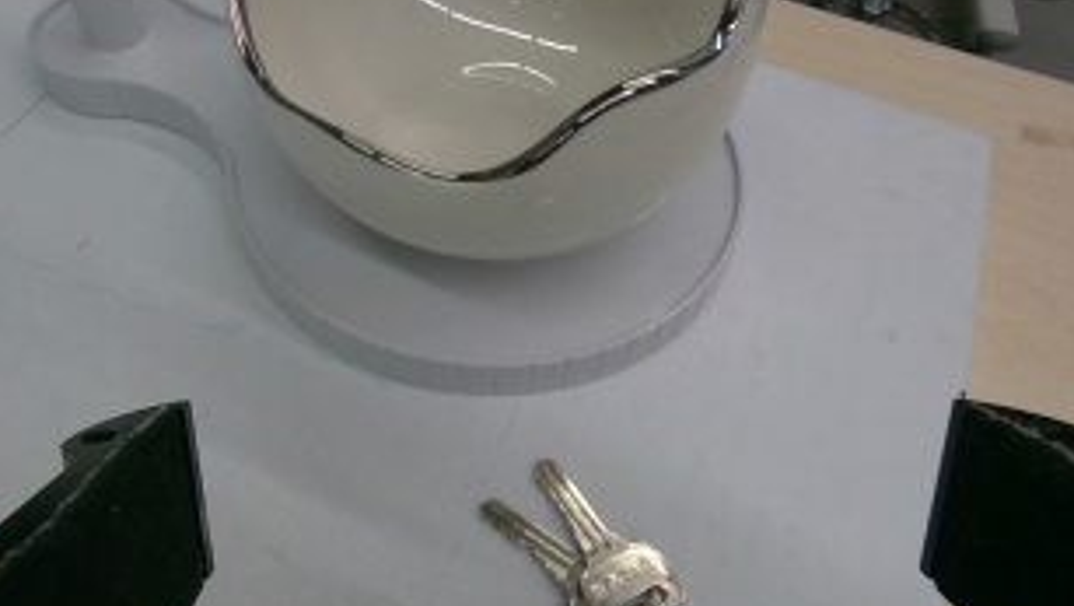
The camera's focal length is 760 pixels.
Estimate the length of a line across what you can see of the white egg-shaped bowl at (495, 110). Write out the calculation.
Real size ≈ 10.9 cm
Opposite edges: (267, 119), (725, 119)
Size in the image = 725 - 267 = 458 px
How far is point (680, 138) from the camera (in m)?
0.17
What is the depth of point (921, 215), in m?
0.27
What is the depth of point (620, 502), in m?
0.21
